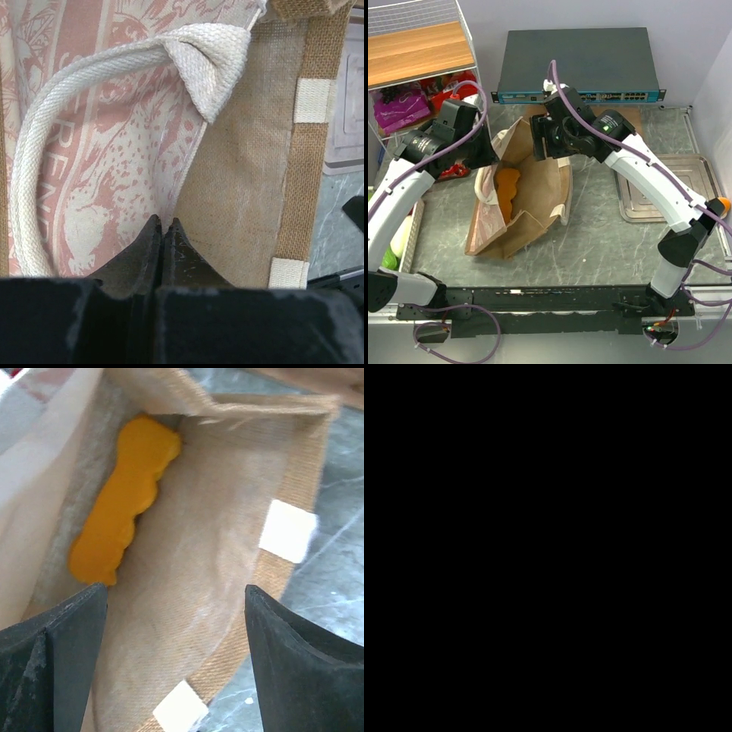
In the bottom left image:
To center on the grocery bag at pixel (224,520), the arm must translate right.
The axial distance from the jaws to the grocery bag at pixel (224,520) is 127 mm.
